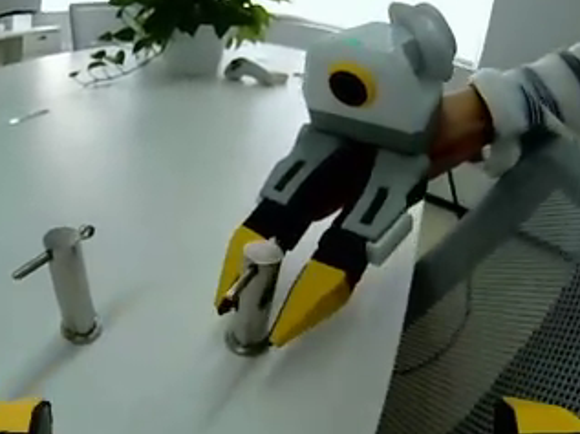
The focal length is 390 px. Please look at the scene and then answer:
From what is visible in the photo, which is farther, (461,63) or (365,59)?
(461,63)

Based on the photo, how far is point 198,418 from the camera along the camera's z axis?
16.6cm

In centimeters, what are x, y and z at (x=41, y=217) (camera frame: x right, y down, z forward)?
(-20.9, -0.2, 27.8)

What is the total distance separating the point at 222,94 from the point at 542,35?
2.073 meters

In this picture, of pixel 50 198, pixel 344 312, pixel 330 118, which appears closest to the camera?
pixel 330 118

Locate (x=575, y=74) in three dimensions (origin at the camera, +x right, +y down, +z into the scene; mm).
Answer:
(232, -118, 235)

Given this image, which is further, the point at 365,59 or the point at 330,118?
the point at 330,118

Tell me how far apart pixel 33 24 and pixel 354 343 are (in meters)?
4.644

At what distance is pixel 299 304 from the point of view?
0.184 metres

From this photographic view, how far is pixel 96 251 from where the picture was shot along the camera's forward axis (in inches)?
10.10

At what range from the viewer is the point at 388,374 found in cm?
21.1

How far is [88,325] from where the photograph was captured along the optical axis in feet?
0.611

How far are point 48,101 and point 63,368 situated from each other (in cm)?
57.7

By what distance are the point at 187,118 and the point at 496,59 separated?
2096 mm

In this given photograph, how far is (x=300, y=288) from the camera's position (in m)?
0.188

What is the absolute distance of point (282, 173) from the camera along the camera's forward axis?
0.234 meters

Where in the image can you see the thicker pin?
[72,282]

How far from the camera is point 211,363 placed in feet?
0.644
